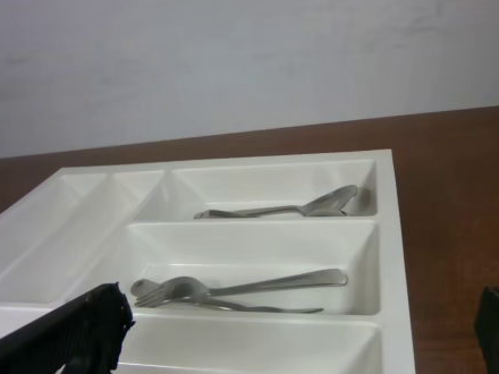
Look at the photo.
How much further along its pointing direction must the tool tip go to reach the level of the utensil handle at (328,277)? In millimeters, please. approx. 185 millimeters
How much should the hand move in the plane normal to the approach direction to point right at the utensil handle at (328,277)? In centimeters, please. right 2.5 centimeters, down 15.2 centimeters
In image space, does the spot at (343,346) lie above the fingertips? no
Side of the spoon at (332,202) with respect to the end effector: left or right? right
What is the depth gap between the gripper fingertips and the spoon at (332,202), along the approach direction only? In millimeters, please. approx. 273 millimeters
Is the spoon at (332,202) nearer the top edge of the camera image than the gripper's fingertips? yes
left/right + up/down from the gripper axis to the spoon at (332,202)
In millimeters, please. right 35 millimeters, down 126 millimeters
